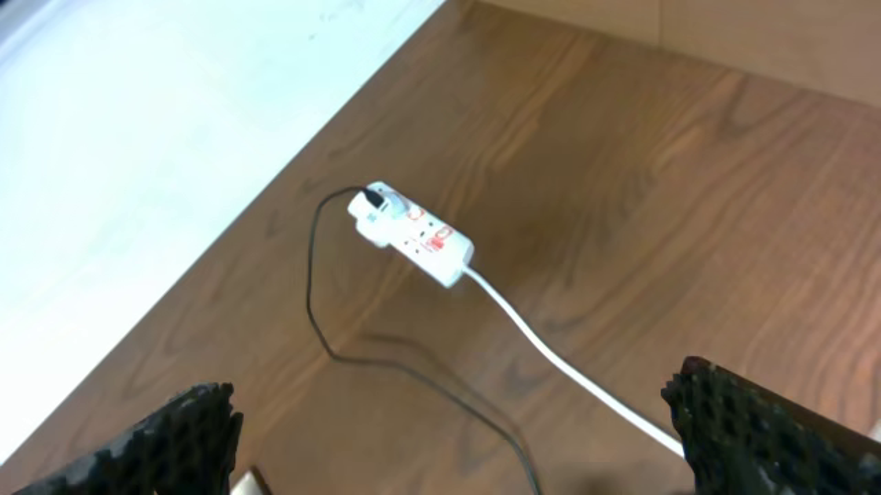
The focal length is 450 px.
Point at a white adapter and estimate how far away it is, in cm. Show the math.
Pixel: (399, 224)
Endpoints: (398, 251), (424, 209)
Span in the image = √((424 - 398)² + (251 - 209)²) = 49 px
Actual span ≈ 6.6 cm
Distance = focal length · actual span / span in the image = 450 · 6.6 / 49 = 60.6 cm
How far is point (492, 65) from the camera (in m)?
0.713
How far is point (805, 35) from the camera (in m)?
0.479
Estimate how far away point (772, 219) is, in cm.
46.2
